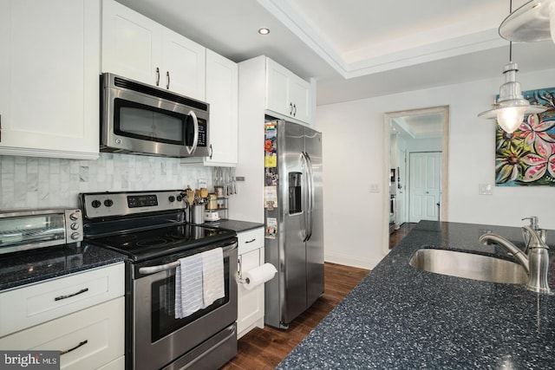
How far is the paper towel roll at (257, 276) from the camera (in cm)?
204.3
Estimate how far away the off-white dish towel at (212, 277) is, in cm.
172.0
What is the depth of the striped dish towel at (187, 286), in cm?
157.5
